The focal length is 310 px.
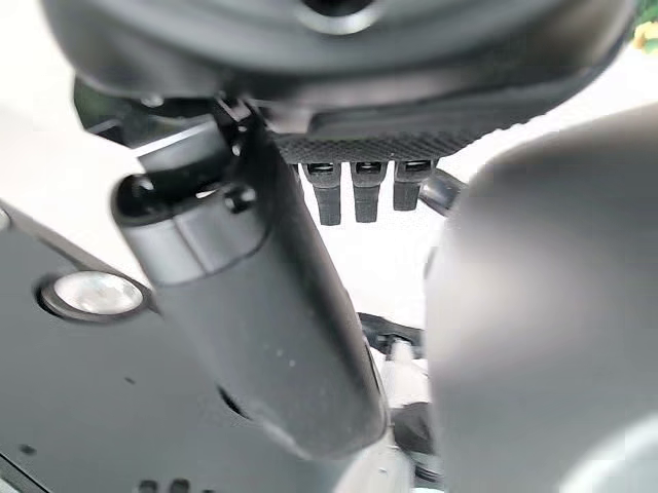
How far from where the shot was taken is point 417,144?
3.06 inches

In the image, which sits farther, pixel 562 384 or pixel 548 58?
pixel 562 384

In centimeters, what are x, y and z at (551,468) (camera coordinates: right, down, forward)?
(6.3, 6.1, 8.7)

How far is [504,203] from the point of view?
9.2 centimetres

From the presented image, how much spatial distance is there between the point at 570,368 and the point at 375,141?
3.29 inches

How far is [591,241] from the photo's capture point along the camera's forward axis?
0.077 m

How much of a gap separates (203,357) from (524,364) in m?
0.076

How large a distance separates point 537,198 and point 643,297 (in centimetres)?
3.7

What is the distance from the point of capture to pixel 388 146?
8.0 cm

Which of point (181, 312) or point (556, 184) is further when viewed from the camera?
point (556, 184)

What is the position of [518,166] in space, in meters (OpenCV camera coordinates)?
(0.059, -0.028, 0.098)

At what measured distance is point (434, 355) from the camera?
10.6cm

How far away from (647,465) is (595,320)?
0.120 feet

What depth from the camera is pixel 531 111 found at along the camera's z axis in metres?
0.061

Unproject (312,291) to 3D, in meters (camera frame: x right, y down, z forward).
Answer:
(-0.004, 0.008, 0.071)

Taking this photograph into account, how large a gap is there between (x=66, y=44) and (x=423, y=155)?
0.076 meters

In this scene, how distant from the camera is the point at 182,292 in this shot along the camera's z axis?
5.9 cm

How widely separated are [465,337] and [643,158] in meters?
0.069

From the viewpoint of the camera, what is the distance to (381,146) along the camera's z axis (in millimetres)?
80

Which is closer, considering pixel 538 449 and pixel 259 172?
pixel 259 172

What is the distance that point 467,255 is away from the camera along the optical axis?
0.093m
